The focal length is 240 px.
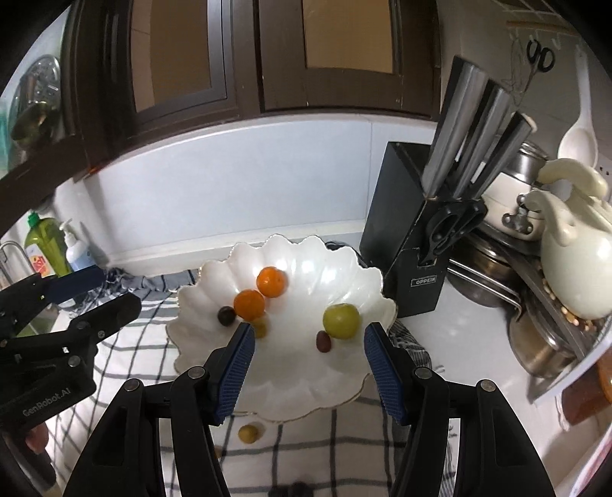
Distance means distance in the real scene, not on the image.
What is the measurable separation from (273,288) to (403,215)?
0.210 m

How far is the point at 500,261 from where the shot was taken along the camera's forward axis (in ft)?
0.889

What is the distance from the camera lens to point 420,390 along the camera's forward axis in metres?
0.066

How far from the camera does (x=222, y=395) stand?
0.068 metres

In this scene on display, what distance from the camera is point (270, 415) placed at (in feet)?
0.579

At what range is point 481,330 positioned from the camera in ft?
0.957

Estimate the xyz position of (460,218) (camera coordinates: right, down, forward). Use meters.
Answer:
(0.154, -0.046, 0.203)

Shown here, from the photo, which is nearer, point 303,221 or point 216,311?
point 216,311

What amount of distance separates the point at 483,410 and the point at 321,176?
38.1 cm

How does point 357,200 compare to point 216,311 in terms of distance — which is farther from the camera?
point 357,200

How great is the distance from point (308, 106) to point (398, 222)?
0.881ft

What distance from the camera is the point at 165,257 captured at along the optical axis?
1.346 ft

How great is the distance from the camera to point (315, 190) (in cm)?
39.2

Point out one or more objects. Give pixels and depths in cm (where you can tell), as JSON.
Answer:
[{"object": "white scalloped bowl", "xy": [298, 367], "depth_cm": 27.2}, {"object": "green fruit", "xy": [340, 321], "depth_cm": 28.1}, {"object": "yellow fruit", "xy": [248, 434], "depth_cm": 19.6}, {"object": "red-brown fruit", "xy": [323, 341], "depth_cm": 28.6}, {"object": "black knife block", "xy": [406, 229], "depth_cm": 24.0}, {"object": "cream kettle", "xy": [574, 260]}]

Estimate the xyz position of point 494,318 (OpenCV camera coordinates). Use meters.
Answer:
(0.317, 0.094, 0.305)

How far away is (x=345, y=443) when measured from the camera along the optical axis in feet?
0.650

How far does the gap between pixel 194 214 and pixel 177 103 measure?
0.875ft

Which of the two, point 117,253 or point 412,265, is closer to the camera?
point 412,265
